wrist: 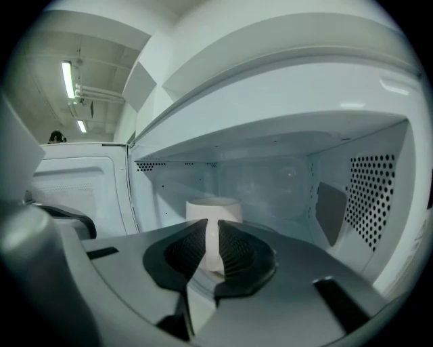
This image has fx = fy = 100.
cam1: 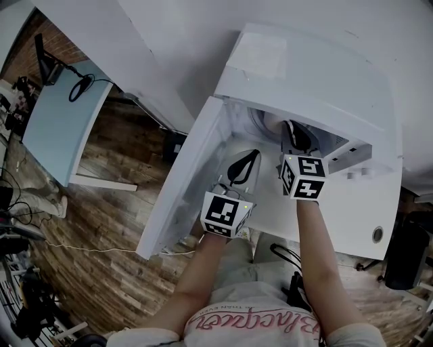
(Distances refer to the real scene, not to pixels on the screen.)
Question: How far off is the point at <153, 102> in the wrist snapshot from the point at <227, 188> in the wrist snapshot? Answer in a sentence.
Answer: It's about 0.609m.

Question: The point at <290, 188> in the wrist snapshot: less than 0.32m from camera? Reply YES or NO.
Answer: YES.

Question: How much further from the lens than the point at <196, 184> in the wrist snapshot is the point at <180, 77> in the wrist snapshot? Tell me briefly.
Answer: 0.139m.

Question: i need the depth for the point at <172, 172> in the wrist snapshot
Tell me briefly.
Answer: 0.229m, roughly.

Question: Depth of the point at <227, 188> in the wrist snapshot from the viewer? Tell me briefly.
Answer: Depth: 0.345m.

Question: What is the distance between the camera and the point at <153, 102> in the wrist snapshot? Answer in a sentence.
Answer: Its depth is about 0.466m.

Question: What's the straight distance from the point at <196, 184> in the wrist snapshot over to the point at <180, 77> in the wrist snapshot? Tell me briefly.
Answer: Approximately 0.594m.

